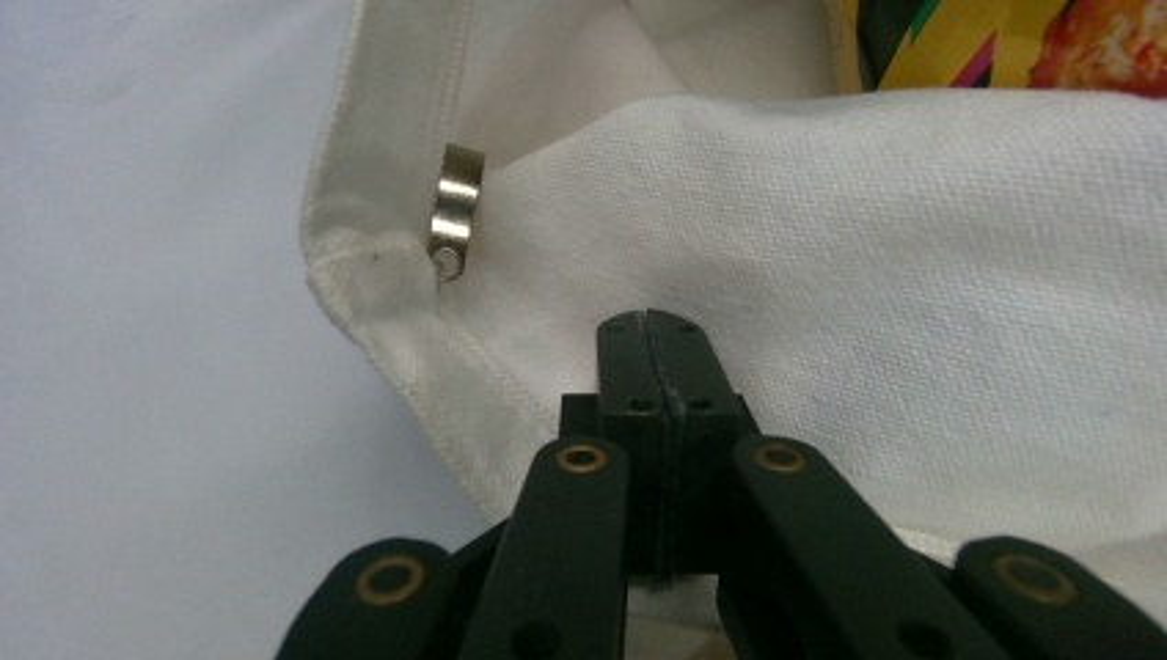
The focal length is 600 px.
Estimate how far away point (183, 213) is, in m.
0.144
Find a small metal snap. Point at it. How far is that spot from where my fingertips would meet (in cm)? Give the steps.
Where the fingertips would meet: at (635, 369), depth: about 11.4 cm
Small metal snap: at (455, 210), depth: about 11.1 cm
Ahead = object depth - fingertip depth = 11.1 - 11.4 = -0.3 cm
Right of the fingertips: about -3.4 cm
Down from the fingertips: about -3.0 cm
Total distance = sqrt(ahead^2 + right^2 + down^2) = sqrt((-0.3)^2 + (-3.4)^2 + (-3.0)^2) = 4.5 cm
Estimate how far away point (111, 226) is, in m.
0.143
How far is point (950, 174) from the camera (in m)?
0.083
